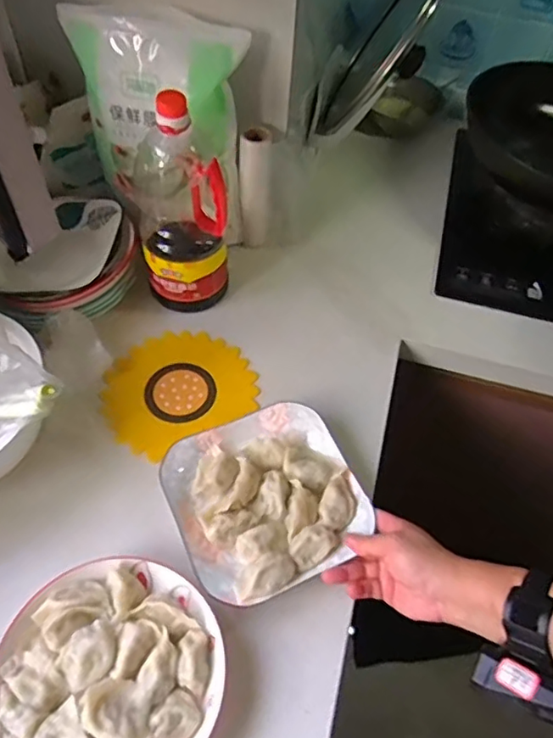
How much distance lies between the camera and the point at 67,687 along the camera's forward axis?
50.1cm

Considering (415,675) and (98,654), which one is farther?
(415,675)

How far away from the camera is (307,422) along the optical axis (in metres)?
0.66

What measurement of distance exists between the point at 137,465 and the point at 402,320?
1.303 ft

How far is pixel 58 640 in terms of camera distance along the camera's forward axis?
50.5 cm

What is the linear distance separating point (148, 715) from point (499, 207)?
2.742 ft

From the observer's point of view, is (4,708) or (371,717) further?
(371,717)

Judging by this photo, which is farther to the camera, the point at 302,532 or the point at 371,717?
the point at 371,717

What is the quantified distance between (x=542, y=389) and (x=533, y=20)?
60.4 centimetres

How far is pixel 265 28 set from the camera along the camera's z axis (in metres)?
0.66

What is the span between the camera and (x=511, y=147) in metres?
0.87

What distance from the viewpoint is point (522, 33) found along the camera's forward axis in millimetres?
936

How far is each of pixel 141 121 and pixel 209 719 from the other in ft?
2.08

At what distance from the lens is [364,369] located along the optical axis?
0.79m

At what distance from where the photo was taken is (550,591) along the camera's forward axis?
1.486ft

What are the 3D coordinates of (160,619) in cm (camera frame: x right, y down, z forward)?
(-10.7, 23.1, 53.1)

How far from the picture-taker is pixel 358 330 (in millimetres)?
793

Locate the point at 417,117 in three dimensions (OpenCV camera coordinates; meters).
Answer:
(0.250, -0.444, 1.016)

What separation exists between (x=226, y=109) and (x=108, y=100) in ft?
0.46

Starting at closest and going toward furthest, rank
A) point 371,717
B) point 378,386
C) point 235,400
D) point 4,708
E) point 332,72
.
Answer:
1. point 4,708
2. point 235,400
3. point 378,386
4. point 332,72
5. point 371,717

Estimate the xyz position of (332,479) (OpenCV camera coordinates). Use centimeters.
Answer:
(6.0, 11.9, 61.9)

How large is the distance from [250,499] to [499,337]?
1.369 ft

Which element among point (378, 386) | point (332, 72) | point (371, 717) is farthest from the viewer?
point (371, 717)
